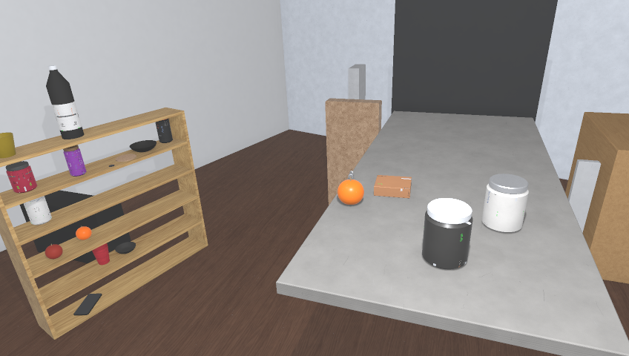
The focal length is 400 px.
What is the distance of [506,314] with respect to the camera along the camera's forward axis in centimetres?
65.5

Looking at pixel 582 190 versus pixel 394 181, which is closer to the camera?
pixel 394 181

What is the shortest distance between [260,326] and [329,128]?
3.969 feet

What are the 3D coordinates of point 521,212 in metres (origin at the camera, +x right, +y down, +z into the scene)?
(0.436, 0.073, 0.850)

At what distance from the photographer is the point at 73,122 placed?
1.768 meters

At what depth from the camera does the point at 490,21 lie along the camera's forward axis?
1549mm

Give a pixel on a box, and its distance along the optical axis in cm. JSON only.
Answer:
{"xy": [392, 186], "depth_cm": 104.5}

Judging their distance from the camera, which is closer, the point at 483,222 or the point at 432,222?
the point at 432,222

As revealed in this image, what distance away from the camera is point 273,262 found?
232.5 centimetres

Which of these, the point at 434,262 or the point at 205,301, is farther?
the point at 205,301

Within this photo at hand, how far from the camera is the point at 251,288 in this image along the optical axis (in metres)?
2.119

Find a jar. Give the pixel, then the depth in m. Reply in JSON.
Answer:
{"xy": [447, 233], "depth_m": 0.730}

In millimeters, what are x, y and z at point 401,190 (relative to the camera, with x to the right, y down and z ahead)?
(224, 33, 1036)

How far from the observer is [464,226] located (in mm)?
727

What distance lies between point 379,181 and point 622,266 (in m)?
1.695

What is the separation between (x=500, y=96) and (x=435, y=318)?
125.9cm

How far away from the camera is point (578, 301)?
675mm

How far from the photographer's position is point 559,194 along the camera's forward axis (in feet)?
3.355

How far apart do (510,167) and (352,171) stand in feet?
1.535
